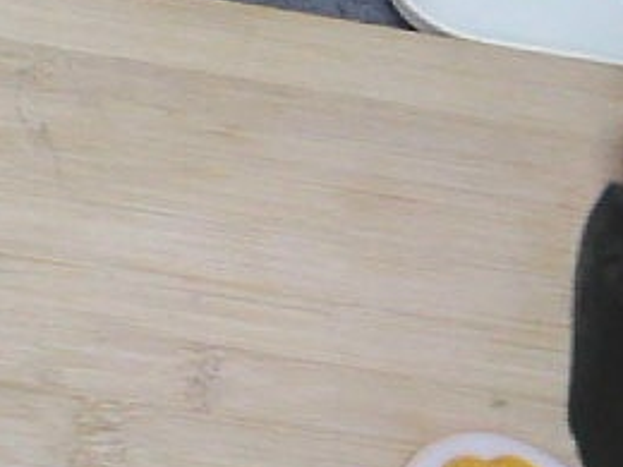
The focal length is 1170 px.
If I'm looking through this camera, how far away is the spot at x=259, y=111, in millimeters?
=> 357
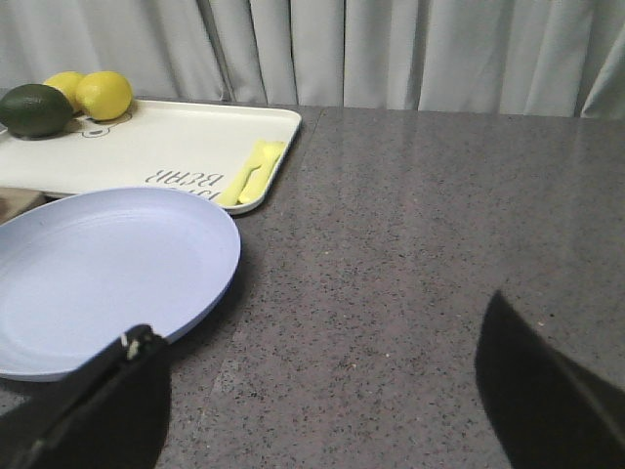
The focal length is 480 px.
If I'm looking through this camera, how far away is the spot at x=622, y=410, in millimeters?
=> 73
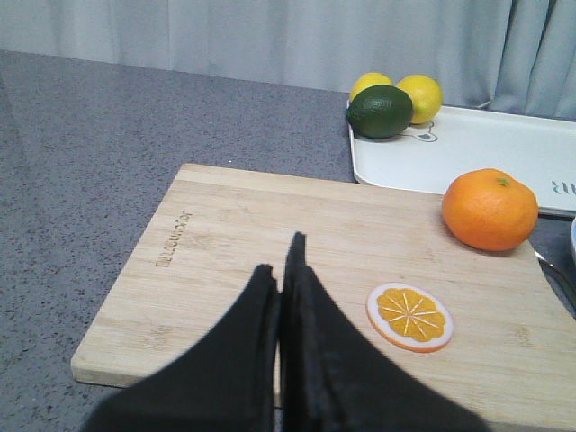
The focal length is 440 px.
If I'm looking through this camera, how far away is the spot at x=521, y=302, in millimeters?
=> 330
